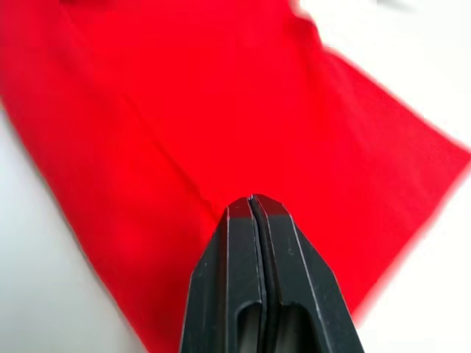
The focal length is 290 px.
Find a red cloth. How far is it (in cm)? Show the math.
Position in the image: (156, 112)
Endpoints: (43, 176), (455, 176)
Apparent size = 455 - 43 = 412 px
True size ~ 22.2 cm
Distance from the camera = focal length * true size / apparent size = 290 * 22.2 / 412 = 15.6 cm
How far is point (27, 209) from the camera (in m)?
0.115
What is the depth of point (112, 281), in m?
0.103
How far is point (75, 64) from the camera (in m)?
0.151
